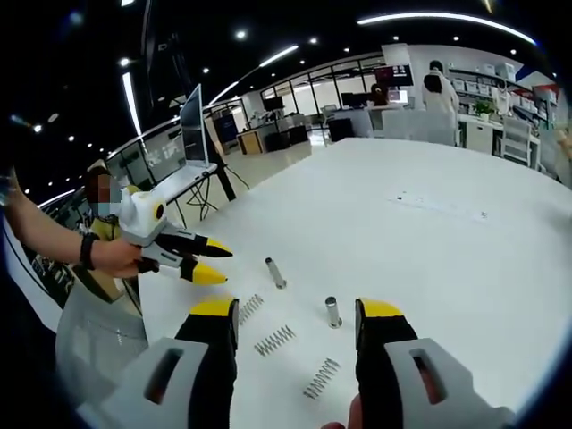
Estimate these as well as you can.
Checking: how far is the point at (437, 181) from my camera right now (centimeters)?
40.9 centimeters
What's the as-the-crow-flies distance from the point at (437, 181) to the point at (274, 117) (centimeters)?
513.3 centimeters
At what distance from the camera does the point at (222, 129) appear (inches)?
205.6 inches
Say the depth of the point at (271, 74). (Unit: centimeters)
469.8 centimeters
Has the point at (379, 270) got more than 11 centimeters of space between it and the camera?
Yes
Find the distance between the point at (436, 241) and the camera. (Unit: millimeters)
259 millimeters
